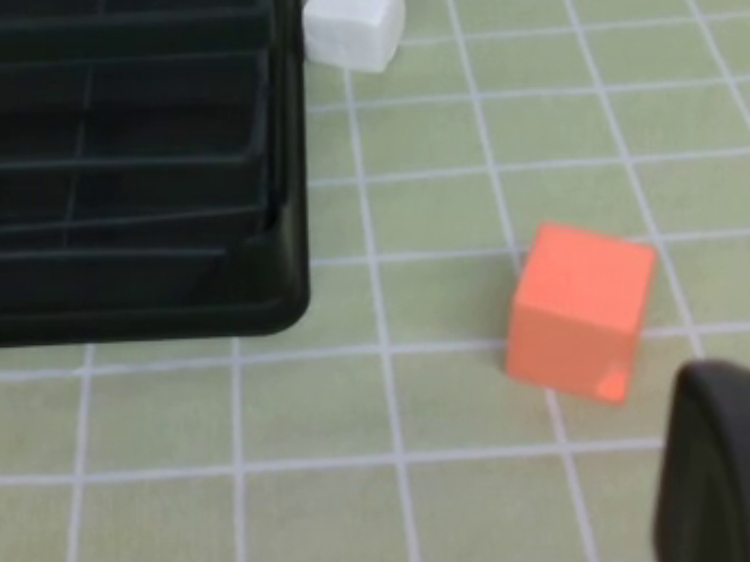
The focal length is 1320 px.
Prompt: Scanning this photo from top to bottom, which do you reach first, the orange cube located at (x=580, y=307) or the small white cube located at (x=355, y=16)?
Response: the small white cube

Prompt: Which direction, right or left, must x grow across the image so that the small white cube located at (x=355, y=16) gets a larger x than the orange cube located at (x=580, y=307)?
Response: left

